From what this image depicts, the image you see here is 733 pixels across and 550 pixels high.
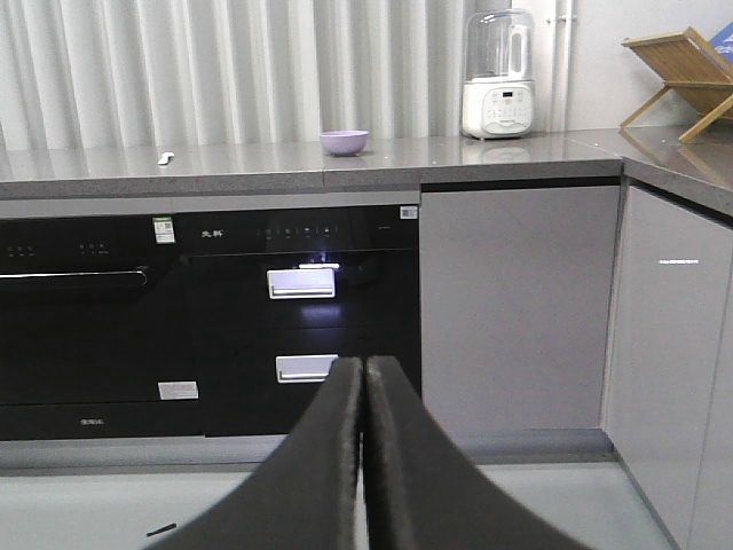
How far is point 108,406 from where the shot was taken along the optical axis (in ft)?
4.969

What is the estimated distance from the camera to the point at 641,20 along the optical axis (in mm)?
1759

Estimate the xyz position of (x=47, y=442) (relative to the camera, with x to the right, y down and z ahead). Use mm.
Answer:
(-865, 507, 1561)

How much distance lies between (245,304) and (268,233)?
0.647 ft

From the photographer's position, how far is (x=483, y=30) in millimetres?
1732

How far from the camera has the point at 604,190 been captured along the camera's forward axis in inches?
50.99

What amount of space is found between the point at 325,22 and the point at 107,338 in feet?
3.774

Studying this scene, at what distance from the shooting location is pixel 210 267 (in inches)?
54.68

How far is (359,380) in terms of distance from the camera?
103 mm

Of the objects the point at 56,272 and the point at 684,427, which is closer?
the point at 684,427

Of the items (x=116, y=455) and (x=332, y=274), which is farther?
(x=116, y=455)

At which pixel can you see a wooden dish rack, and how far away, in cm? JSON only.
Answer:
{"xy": [676, 69], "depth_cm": 161.1}

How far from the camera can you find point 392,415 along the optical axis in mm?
91

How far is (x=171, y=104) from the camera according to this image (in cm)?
191.5

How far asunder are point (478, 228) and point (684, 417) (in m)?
0.559

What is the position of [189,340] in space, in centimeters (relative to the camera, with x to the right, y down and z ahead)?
(-44.9, 21.5, 145.4)

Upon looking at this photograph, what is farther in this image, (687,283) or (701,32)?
(701,32)

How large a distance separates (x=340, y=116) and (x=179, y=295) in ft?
2.758
